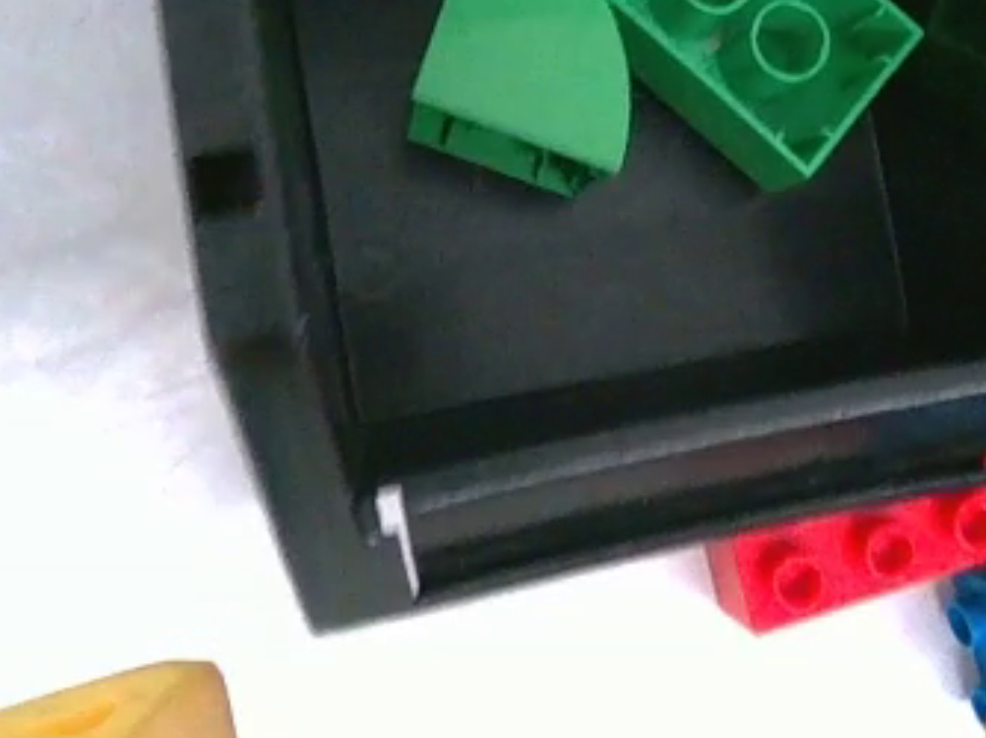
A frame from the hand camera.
Input: For someone facing the lens head-on, which arm, right or left, would have to reach across their body to touch the black bin at pixel x=240, y=169?
Output: left
Input: Suppose the right side of the image were blacked out. Would the part of the black bin at pixel x=240, y=169 be hidden?
Output: no
